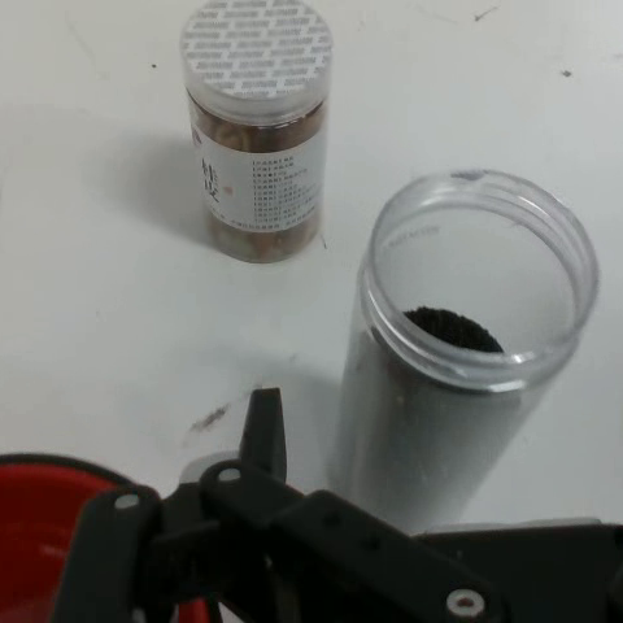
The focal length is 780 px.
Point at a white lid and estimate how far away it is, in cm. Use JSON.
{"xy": [256, 55], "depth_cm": 32.3}
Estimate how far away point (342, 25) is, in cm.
50.7
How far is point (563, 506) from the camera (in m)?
0.353
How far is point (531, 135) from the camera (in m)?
0.466
